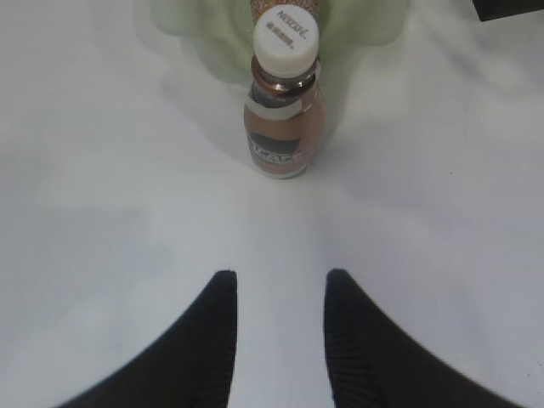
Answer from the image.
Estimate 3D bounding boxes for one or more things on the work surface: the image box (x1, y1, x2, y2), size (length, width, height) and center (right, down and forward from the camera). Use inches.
1. brown coffee bottle: [245, 5, 325, 178]; [1.8, 1.7, 6.6]; [0.3, -2.1, 11.0] in

